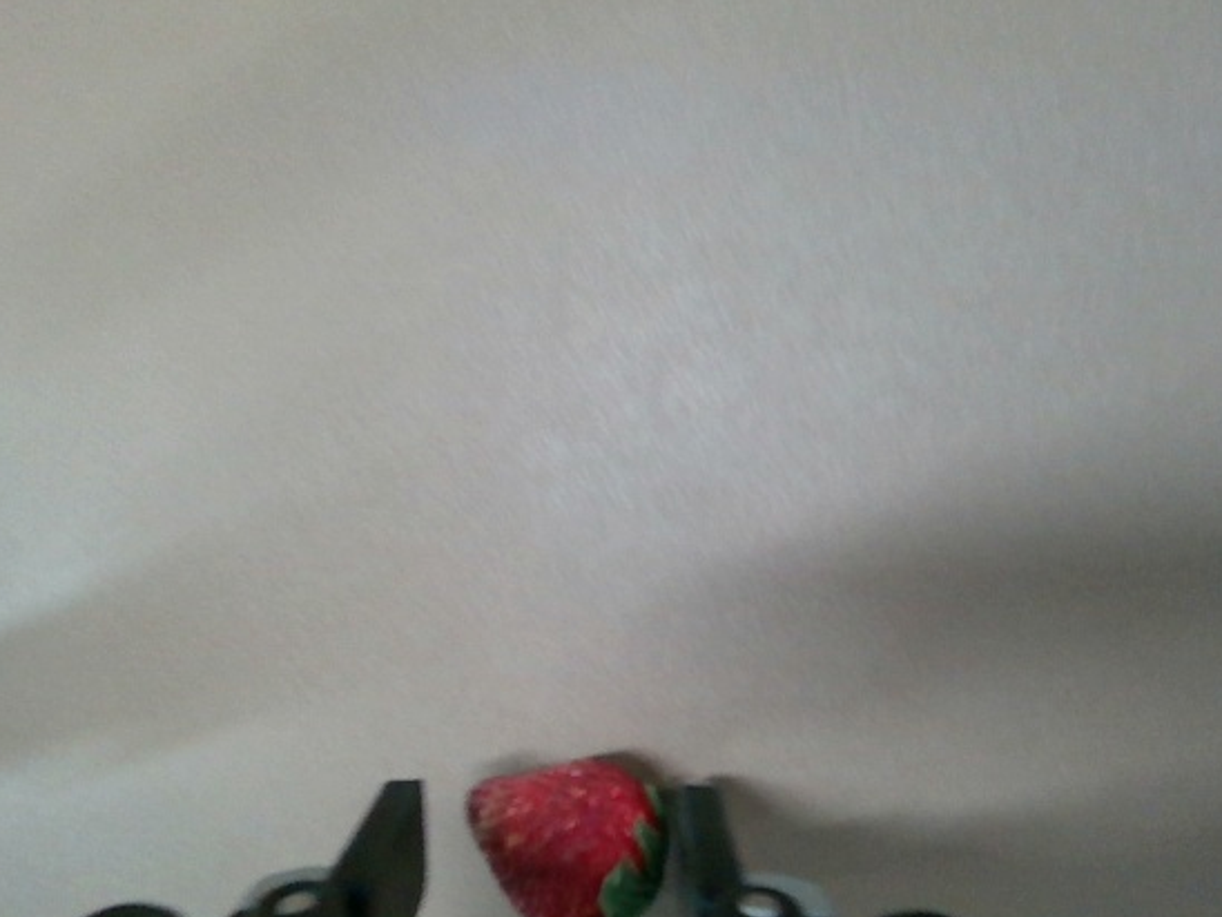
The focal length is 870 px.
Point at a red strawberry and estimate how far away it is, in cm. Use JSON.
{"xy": [569, 835], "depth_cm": 14.8}
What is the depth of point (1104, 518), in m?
0.13
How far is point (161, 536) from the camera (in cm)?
19.7
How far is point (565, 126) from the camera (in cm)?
15.9
